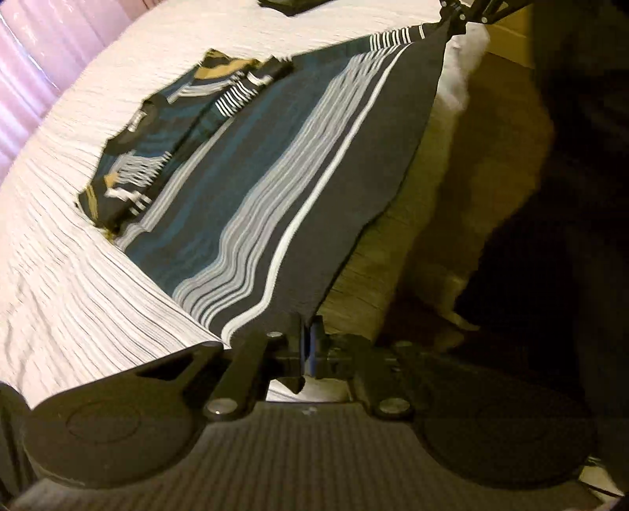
please estimate depth for the surface at (83, 276)
Measure in cm. Digits only.
Answer: 38.6
I need to know: is the surface at (62, 325) over 60 centimeters from the camera? Answer yes or no.
Answer: no
Which is closer: the surface at (489, 227), the surface at (198, 17)?
Answer: surface at (198, 17)
Need the camera-distance difference: the surface at (134, 85) minus the surface at (374, 306). Measure in cm. Digits only.
Answer: 28.1
Quick check: how far is the surface at (374, 306) from the surface at (137, 353)? Measure in cm. Digits only.
Answer: 30.0
Quick check: how far is the surface at (489, 227) from the surface at (62, 325)? Measure in cm. Digits only.
Answer: 133.9
